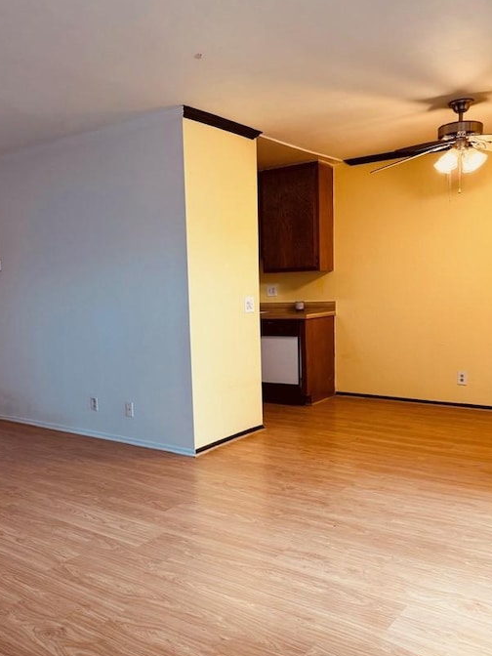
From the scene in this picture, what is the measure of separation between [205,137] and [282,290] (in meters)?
2.72

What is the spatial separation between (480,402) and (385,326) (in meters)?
1.16

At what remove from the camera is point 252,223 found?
449cm

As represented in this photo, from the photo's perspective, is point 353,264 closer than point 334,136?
No

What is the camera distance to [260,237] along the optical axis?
20.1 feet

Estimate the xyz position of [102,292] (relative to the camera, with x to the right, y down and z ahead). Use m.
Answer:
(-1.14, -0.28, 4.34)

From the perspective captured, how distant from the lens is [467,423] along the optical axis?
15.7 ft

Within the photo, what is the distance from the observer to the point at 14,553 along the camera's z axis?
2.54 metres

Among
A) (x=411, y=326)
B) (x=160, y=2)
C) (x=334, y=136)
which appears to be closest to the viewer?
(x=160, y=2)

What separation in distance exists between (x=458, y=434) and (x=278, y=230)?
2.78 m

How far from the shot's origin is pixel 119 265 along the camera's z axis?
166 inches

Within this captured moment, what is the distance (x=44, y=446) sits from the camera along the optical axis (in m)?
4.35

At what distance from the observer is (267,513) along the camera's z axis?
295cm

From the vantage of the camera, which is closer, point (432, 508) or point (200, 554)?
point (200, 554)

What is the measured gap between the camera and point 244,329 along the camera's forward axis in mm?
4425

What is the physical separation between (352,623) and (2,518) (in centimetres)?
200

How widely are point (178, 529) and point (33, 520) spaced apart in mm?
830

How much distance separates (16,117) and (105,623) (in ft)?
10.8

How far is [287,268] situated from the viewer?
596cm

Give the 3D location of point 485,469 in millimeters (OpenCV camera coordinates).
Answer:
(1561, 923, 3612)

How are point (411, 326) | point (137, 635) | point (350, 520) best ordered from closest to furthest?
point (137, 635) < point (350, 520) < point (411, 326)

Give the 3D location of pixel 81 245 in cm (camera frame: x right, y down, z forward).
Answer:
(-134, -67, 445)

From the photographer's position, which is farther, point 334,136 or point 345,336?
point 345,336
